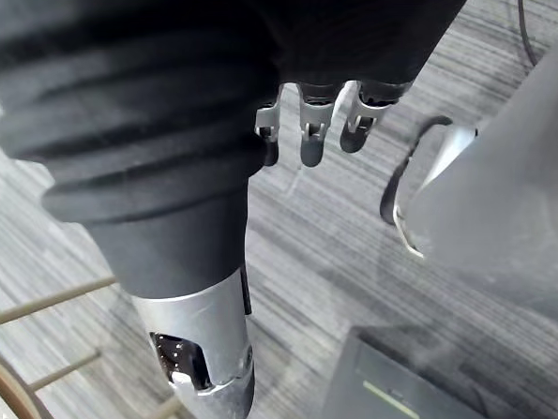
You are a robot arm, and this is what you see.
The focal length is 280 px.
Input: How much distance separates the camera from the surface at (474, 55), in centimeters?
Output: Roughly 49.0 centimeters from the viewpoint.
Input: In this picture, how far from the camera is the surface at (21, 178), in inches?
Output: Close to 38.3 inches.
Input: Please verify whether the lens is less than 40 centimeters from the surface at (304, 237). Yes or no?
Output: No.
